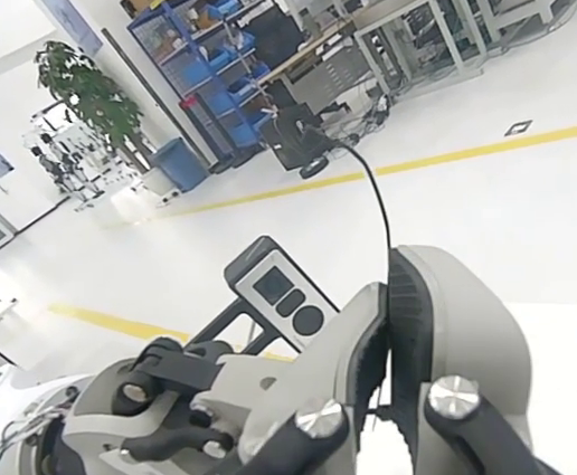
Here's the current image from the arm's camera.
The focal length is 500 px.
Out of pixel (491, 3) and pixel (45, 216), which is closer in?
Pixel (491, 3)
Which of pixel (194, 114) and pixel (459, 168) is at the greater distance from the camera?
Pixel (194, 114)
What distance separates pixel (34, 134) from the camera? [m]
6.50 m
